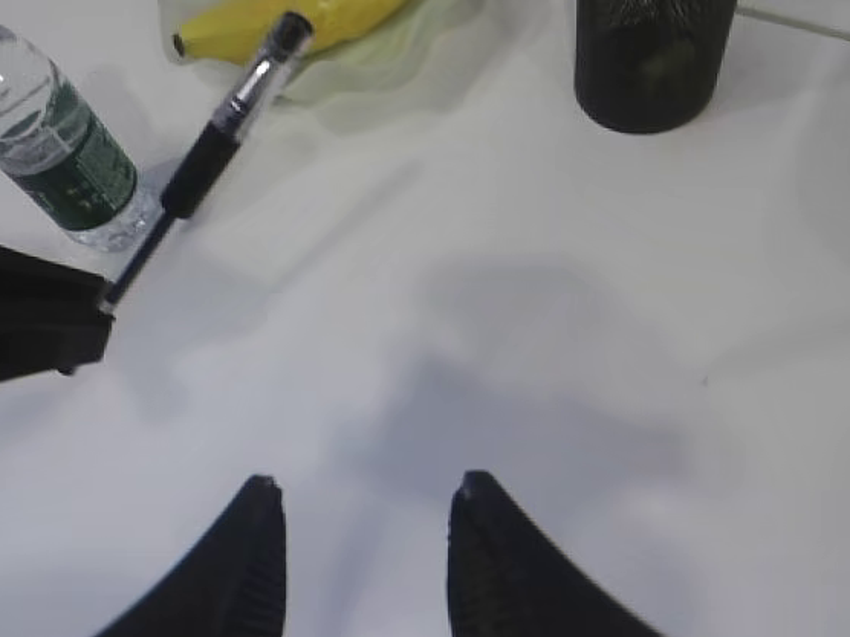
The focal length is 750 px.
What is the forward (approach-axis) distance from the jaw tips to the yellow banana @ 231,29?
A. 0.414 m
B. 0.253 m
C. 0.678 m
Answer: A. 0.414 m
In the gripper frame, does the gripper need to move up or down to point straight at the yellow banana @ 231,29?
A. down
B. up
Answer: B. up
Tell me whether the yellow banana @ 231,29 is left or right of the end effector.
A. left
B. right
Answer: A. left
